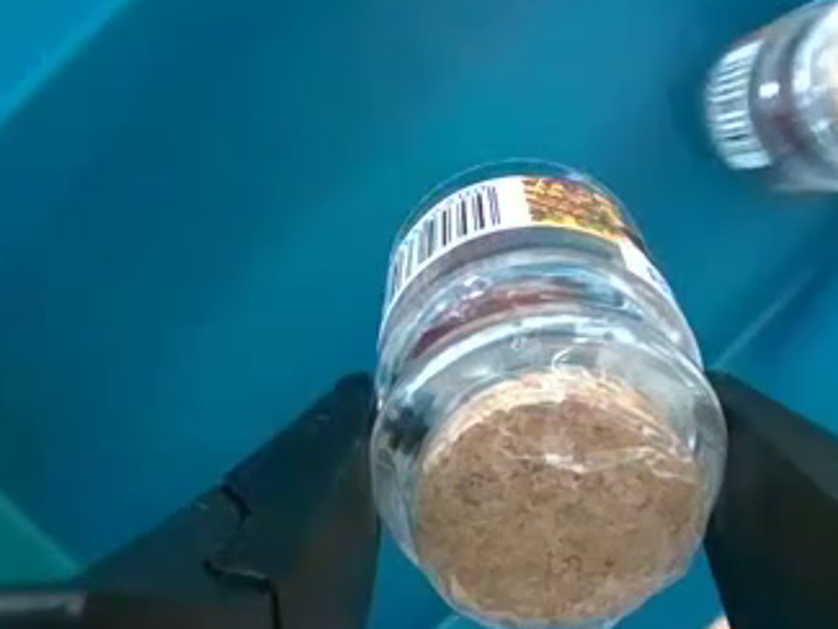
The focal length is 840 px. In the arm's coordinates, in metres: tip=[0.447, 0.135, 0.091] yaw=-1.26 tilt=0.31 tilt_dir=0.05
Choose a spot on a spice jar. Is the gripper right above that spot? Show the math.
Spice jar: pixel (547, 431)
Where the gripper would land: (543, 409)
Gap right in the picture ≈ -0.004 m
Gap up in the picture ≈ 0.003 m
Picture right, in the arm's axes = (cos(yaw), sin(yaw)) = (cos(-1.26), sin(-1.26)) = (0.306, -0.952)
Picture up, in the arm's axes = (-sin(yaw), cos(yaw)) = (0.952, 0.306)
Move = gap right × picture right + gap up × picture up = -0.004 × (0.306, -0.952) + 0.003 × (0.952, 0.306) = (0.002, 0.005) m
Target = tip + move = (0.447, 0.135) + (0.002, 0.005) = (0.449, 0.140) m
Distance to move = √(0.002² + 0.005²) = 0.005 m
Lined up (within 0.02 m)? 0.005 < 0.02, so yes
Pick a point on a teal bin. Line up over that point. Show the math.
Teal bin: pixel (27, 194)
Where the gripper would land: (543, 409)
Gap right in the picture ≈ -0.109 m
Gap up in the picture ≈ 0.032 m
Picture right, in the arm's axes = (cos(yaw), sin(yaw)) = (cos(-1.26), sin(-1.26)) = (0.306, -0.952)
Picture up, in the arm's axes = (-sin(yaw), cos(yaw)) = (0.952, 0.306)
Move = gap right × picture right + gap up × picture up = -0.109 × (0.306, -0.952) + 0.032 × (0.952, 0.306) = (-0.003, 0.114) m
Target = tip + move = (0.447, 0.135) + (-0.003, 0.114) = (0.444, 0.249) m
Distance to move = √((-0.003)² + 0.114²) = 0.114 m
Lined up before the move (within 0.02 m)? 0.114 ≥ 0.02, so no
